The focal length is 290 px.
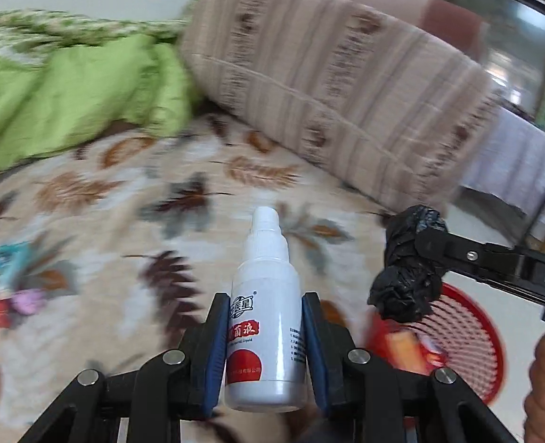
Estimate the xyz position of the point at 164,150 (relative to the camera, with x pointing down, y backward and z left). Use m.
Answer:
(-0.151, -0.569, 0.227)

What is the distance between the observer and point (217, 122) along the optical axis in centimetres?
77.9

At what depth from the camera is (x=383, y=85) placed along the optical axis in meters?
0.442

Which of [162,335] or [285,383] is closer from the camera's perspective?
[285,383]

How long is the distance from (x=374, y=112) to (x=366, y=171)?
111 millimetres

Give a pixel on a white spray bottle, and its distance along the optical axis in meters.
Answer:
(265,327), 0.095 meters

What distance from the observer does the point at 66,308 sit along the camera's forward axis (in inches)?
9.28

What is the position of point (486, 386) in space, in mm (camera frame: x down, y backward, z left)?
(214, -255, -284)

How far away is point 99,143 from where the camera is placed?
567 millimetres

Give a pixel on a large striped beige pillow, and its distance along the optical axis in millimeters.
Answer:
(338, 101), 510 millimeters

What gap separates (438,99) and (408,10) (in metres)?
0.413

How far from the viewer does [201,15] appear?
597 mm

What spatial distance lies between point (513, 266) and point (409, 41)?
0.462 m

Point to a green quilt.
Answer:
[23, 101]

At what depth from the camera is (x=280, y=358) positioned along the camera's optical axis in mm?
89

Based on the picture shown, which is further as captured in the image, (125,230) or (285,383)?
(125,230)

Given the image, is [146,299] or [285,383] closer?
[285,383]

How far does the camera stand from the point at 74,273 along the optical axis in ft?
0.905

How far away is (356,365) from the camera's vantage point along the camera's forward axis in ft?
0.242

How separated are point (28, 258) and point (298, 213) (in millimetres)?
391

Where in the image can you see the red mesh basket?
[480,337]
